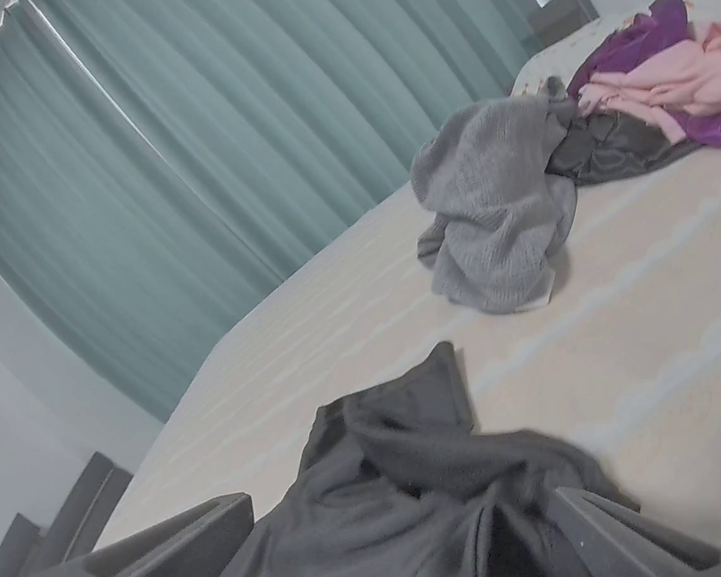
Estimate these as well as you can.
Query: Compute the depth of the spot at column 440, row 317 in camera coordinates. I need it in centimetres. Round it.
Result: Looks like 29 centimetres.
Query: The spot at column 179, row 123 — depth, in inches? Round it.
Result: It's 53 inches away.
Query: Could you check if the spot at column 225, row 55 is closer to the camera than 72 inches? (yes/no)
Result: yes
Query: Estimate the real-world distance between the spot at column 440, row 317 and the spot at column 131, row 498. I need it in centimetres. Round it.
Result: I'd say 87 centimetres.
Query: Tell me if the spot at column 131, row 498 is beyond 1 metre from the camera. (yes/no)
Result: no
